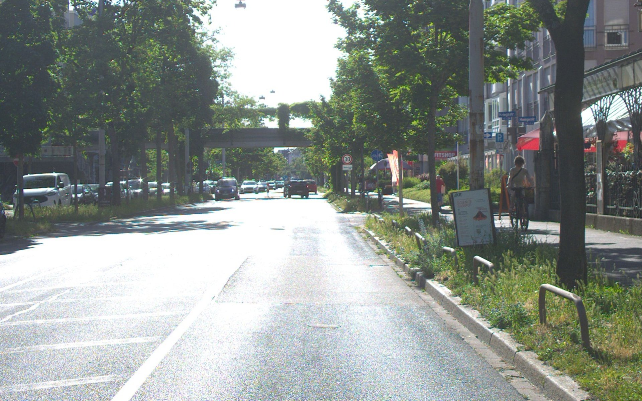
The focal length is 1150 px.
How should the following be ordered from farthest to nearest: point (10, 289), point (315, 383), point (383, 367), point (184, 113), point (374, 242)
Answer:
point (184, 113) → point (374, 242) → point (10, 289) → point (383, 367) → point (315, 383)

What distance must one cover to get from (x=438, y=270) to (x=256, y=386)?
900cm

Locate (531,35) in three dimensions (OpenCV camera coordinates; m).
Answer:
(4.52, -3.41, 24.36)

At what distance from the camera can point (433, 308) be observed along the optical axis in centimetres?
1443

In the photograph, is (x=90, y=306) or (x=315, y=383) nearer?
(x=315, y=383)

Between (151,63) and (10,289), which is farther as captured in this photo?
(151,63)

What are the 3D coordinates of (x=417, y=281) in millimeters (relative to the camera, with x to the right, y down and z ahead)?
(1594, 1371, 18470)

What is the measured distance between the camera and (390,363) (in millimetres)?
9920

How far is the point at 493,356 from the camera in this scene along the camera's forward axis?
1042cm

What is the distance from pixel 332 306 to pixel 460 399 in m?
6.30

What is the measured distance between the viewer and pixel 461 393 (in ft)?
28.0

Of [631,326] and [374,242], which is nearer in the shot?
[631,326]

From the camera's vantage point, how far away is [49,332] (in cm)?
1152

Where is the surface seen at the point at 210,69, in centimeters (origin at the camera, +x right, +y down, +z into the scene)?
(-689, -806, 7287)

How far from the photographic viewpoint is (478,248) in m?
17.9

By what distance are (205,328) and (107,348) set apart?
1.74 metres

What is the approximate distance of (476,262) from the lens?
55.5 feet

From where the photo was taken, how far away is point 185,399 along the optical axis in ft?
26.7

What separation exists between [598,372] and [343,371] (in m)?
2.13

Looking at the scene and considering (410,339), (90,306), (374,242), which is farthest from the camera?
(374,242)

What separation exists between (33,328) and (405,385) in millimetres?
4398

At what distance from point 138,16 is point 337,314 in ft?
141

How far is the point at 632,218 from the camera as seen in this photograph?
81.6 ft
